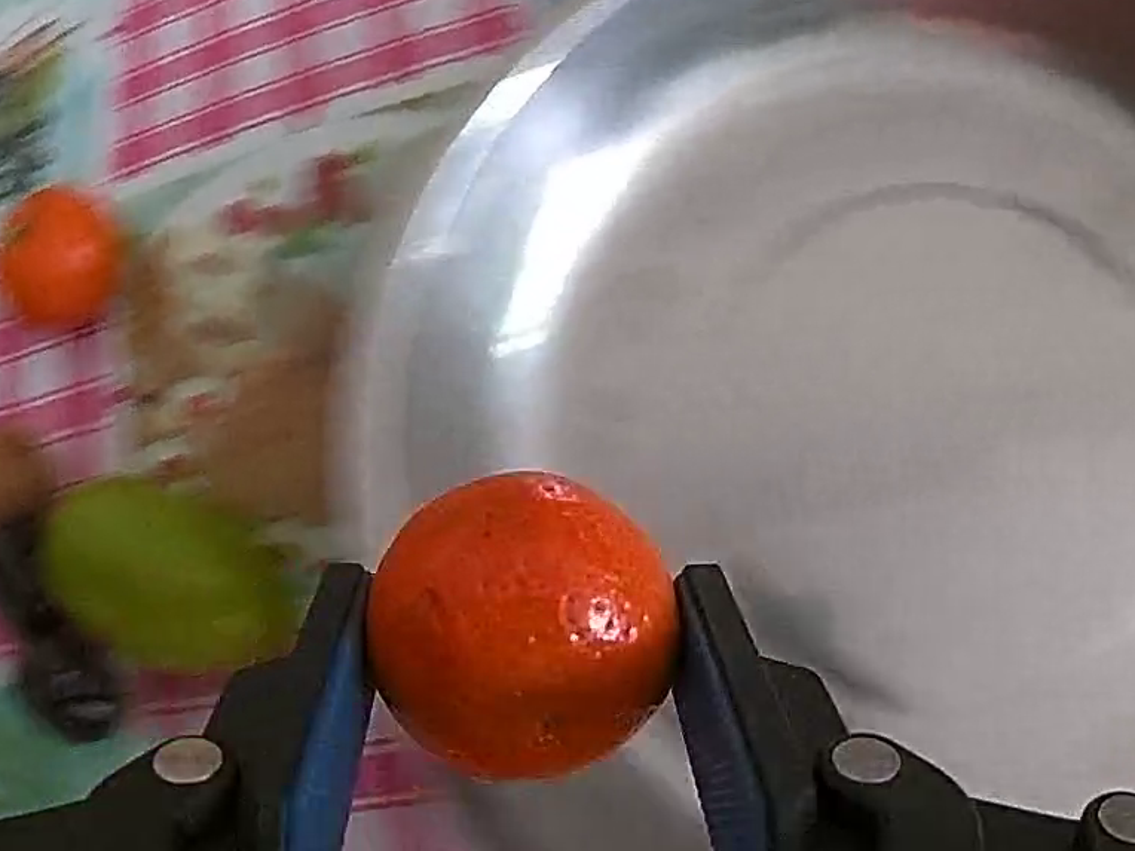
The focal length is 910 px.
Input: If the gripper always grabs whichever remaining object is closest to the camera, would it grab the orange near (x=522, y=606) earlier than the green fruit near (x=159, y=572)?
Output: yes
Input: Suppose someone exchanges the positions of the orange near (x=522, y=606) and the green fruit near (x=159, y=572); where would the orange near (x=522, y=606) sit relative to the green fruit near (x=159, y=572) in the photo, left or right?
Output: left
Input: Turning the image 90 degrees counterclockwise, in which half would the green fruit near (x=159, y=572) land, top or bottom?
Output: bottom
